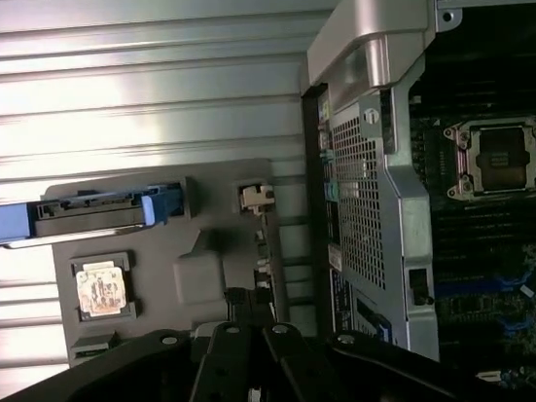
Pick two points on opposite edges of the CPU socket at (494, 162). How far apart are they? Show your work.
Physical size ≈ 7.1 cm
Endpoints: (491, 120), (497, 196)
Size in the image = √((497 - 491)² + (196 - 120)²) = 76 px
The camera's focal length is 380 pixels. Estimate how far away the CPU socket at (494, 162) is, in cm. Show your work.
Depth = focal length · physical size / size in the image = 380 · 7.1 / 76 = 35.5 cm
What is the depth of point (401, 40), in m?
0.20
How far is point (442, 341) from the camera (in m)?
0.36
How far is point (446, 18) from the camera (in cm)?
20.7
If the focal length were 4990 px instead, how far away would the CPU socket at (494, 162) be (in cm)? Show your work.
Depth = focal length · physical size / size in the image = 4990 · 7.1 / 76 = 466.2 cm
